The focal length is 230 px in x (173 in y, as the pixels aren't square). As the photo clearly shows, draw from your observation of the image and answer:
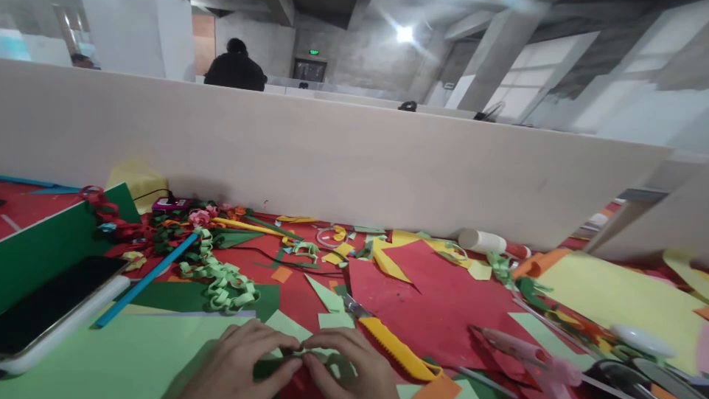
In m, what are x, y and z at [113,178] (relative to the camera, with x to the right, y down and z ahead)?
(-0.642, -0.067, 0.488)

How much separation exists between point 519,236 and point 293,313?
0.71m

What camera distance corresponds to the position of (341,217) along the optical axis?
671mm

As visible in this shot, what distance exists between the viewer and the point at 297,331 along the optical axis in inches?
14.72

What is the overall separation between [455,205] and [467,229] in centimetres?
9.8

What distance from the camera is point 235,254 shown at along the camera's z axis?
1.538 ft

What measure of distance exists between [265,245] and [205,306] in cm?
18.7

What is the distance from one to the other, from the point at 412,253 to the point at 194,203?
0.57 meters

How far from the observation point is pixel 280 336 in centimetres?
28.6

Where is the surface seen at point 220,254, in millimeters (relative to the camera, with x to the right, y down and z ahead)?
(-287, 156, 461)

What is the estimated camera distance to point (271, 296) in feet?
1.33

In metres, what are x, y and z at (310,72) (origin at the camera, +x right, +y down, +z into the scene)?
(-1.102, -4.250, 5.373)

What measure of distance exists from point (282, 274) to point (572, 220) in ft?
2.63

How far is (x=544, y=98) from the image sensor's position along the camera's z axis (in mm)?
5339

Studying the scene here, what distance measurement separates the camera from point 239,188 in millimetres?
567

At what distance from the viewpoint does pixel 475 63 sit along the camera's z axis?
3872 millimetres

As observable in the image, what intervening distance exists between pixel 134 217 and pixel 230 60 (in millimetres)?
2120

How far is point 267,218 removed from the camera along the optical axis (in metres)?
0.60
